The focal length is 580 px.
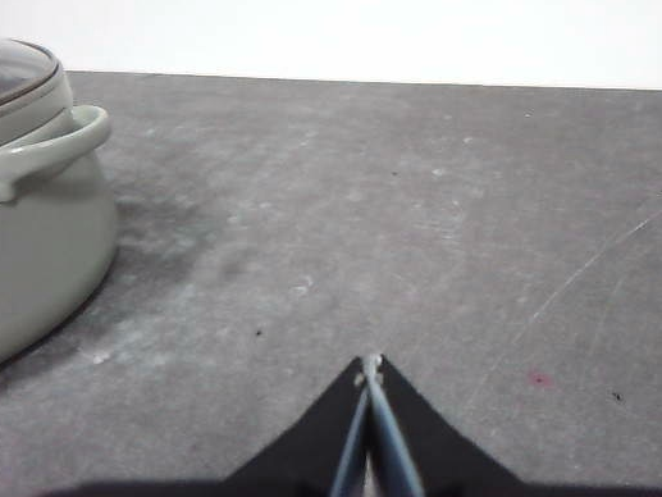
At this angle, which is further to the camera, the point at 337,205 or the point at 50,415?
the point at 337,205

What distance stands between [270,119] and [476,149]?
242 mm

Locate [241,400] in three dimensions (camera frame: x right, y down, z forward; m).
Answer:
(-0.045, 0.077, 0.297)

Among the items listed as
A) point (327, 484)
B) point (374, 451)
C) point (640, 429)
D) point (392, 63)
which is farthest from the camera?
point (392, 63)

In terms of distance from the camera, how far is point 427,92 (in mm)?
721

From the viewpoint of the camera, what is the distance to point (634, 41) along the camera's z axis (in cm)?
66.0

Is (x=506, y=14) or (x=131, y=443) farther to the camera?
(x=506, y=14)

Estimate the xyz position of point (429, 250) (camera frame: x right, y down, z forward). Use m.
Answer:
(0.070, 0.001, 0.405)

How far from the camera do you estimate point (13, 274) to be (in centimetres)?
30.2

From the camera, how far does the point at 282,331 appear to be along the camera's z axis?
0.342 meters

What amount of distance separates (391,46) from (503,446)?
609mm

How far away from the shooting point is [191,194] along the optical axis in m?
0.510

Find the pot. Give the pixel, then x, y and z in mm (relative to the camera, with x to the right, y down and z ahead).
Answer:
(14, 223), at (-155, -12, 297)

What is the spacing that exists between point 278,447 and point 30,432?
0.251 m

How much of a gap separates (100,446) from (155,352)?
65 mm

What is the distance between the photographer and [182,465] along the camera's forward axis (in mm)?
266

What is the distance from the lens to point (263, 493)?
56 millimetres

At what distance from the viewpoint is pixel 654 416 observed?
264 mm
